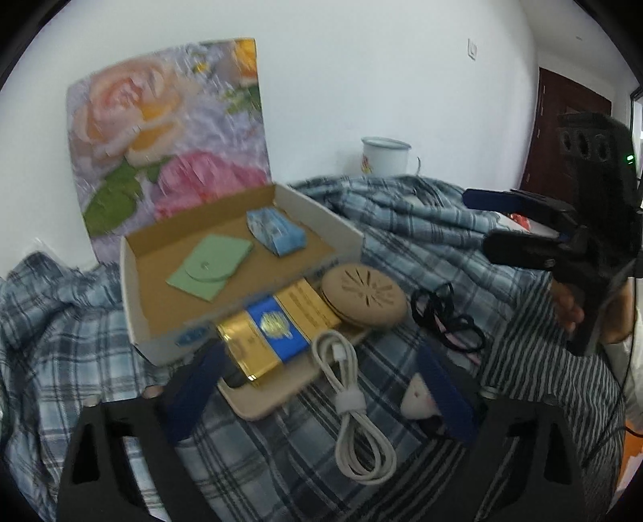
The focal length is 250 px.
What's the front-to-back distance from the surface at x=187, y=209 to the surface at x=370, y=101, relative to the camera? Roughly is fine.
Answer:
The surface at x=370, y=101 is 20 cm farther back.
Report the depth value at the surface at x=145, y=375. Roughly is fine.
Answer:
It's about 15 cm away.
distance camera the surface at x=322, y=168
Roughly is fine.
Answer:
Roughly 52 cm from the viewpoint.
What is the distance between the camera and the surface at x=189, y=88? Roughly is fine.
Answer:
It's 23 cm away.
